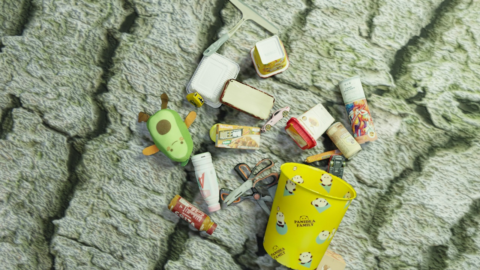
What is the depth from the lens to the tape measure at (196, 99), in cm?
117.0
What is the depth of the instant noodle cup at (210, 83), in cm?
116.9
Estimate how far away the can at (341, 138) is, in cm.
111.1
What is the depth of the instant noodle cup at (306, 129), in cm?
111.6
